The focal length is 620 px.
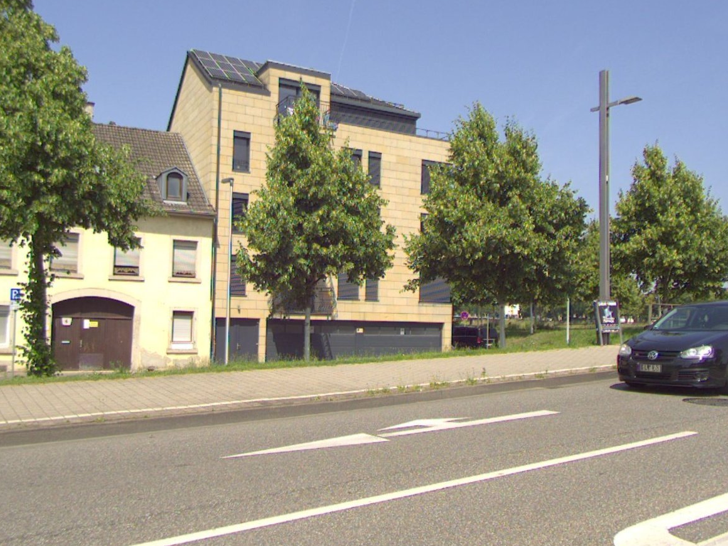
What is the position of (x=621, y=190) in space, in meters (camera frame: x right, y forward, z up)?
(9.93, 25.51, 3.09)

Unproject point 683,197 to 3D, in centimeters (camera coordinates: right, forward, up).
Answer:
(1155, 2420, 265)

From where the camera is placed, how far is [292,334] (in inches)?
1118

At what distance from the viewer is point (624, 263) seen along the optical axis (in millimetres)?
25965

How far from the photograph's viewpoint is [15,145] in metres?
12.2

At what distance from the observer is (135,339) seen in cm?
2437

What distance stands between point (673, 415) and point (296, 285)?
10.3 m

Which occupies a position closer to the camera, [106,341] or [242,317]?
[106,341]

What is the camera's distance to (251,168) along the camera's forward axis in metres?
27.5

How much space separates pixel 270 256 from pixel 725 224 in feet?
58.5

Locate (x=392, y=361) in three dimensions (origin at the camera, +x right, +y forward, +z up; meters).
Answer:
(0.55, 12.88, -1.75)

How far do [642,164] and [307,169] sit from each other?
1564cm

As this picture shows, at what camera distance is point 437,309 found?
107 feet

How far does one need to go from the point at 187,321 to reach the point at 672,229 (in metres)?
18.8

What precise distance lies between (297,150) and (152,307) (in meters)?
11.7

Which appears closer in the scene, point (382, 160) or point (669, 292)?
point (669, 292)

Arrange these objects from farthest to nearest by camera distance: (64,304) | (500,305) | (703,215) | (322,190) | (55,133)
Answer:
(703,215), (64,304), (500,305), (322,190), (55,133)

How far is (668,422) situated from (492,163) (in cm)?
1254

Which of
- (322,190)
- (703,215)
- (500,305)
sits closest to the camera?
(322,190)

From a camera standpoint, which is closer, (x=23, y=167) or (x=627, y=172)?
(x=23, y=167)

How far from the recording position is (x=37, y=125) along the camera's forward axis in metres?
12.1

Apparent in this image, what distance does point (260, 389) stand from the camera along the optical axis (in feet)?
30.2

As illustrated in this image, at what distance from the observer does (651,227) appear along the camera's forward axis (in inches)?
951
